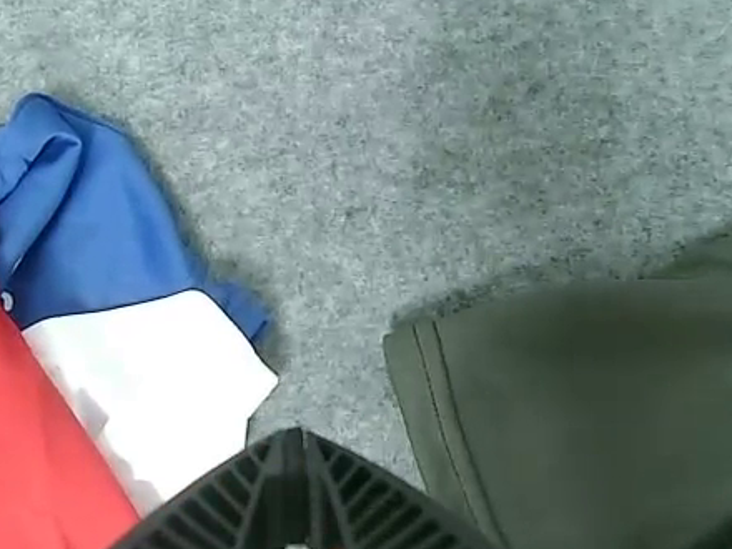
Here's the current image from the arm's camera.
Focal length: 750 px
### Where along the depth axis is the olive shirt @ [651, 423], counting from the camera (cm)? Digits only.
26.3

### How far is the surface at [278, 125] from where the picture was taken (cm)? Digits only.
28.4

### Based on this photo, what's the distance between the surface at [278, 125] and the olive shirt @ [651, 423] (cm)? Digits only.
17.2

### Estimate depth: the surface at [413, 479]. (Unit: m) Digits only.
0.270

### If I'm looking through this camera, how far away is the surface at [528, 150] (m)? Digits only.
0.278

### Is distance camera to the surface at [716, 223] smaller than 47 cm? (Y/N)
Y.

